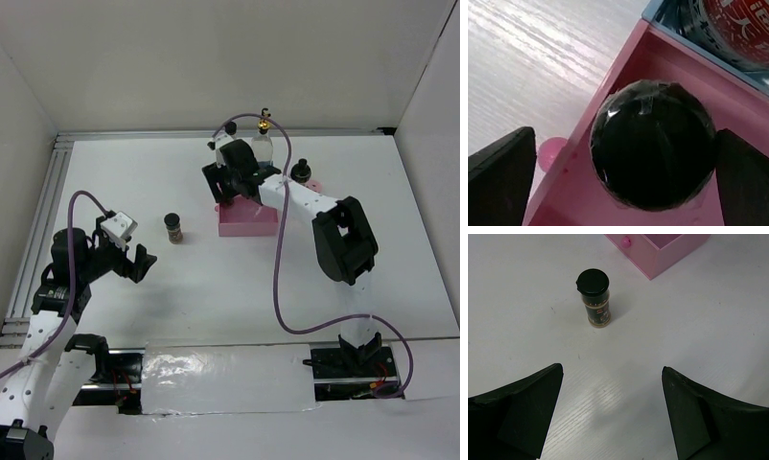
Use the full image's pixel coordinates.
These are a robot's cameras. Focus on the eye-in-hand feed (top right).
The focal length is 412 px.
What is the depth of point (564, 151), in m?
0.168
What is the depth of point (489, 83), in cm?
23.3
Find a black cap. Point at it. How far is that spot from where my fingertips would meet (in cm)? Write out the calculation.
Where the fingertips would meet: pixel (623, 137), depth ≈ 14.9 cm
Black cap: pixel (654, 144), depth ≈ 12.5 cm
Forward = object depth - fingertip depth = 12.5 - 14.9 = -2.4 cm
Right of the fingertips ≈ 1.0 cm
Down from the fingertips ≈ -0.1 cm
Total distance = √(forward² + right² + down²) = √((-2.4)² + 1.0² + (-0.1)²) = 2.6 cm
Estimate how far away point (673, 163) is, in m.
0.125
